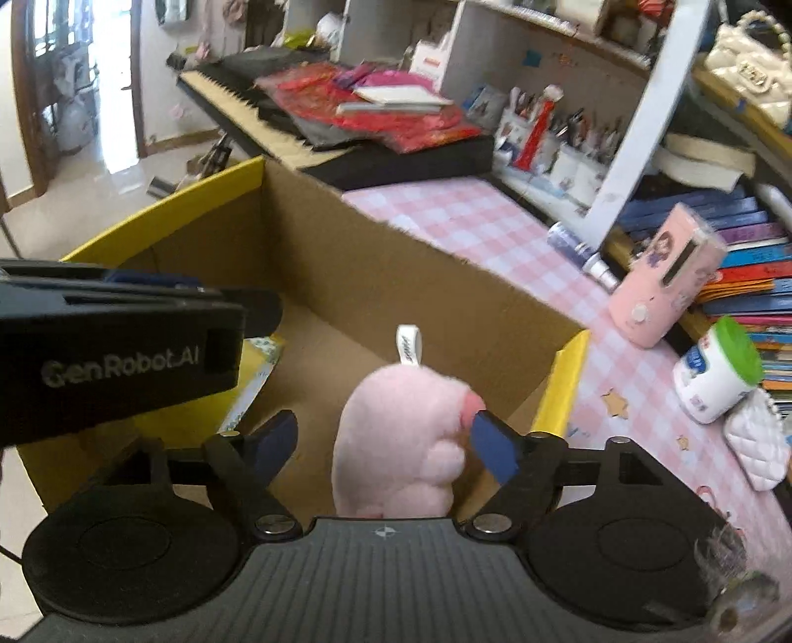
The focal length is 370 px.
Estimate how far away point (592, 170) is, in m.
0.547
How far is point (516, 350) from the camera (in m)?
0.204
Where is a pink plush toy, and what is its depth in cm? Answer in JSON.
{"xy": [401, 436], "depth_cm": 17.5}
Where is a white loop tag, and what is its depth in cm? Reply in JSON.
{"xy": [410, 346], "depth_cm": 19.8}
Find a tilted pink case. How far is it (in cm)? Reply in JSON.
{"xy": [664, 276], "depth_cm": 30.9}
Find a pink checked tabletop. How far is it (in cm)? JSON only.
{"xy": [474, 217], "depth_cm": 46.7}
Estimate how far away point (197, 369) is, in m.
0.071
